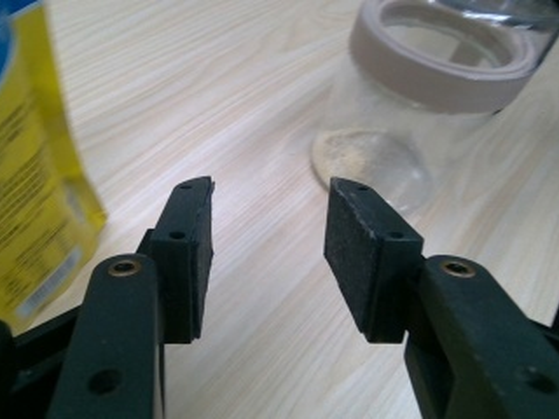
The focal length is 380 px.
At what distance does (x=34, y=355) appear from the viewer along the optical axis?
6.2 cm

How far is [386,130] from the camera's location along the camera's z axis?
0.222 m

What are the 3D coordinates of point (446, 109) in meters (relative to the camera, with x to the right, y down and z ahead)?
(0.069, -0.042, 0.164)

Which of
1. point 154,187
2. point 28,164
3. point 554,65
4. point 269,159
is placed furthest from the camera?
point 554,65

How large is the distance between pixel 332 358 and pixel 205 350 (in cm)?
5.7

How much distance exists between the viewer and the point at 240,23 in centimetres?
33.1

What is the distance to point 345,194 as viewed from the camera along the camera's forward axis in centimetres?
10.1

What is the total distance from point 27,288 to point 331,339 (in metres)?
0.129

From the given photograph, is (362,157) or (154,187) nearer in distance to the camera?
(154,187)

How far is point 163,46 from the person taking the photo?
0.958ft

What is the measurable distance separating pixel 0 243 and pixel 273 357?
0.115 m

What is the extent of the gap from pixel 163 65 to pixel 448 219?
0.223 meters

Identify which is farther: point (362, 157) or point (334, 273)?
point (362, 157)

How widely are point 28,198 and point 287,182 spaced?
0.470 ft

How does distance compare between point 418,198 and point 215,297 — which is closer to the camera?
point 215,297

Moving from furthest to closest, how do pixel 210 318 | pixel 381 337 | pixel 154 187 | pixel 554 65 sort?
pixel 554 65, pixel 154 187, pixel 210 318, pixel 381 337

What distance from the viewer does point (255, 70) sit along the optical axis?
0.958 ft

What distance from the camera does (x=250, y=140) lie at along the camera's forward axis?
0.245 m

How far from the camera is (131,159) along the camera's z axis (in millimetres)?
218

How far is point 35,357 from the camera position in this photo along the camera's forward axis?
0.205 ft

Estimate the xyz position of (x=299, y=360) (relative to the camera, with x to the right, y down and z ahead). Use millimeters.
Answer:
(9, 67, 168)

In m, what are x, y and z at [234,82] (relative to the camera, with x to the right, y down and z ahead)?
(-0.033, -0.094, 0.279)

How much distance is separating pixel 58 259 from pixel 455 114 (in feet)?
0.572
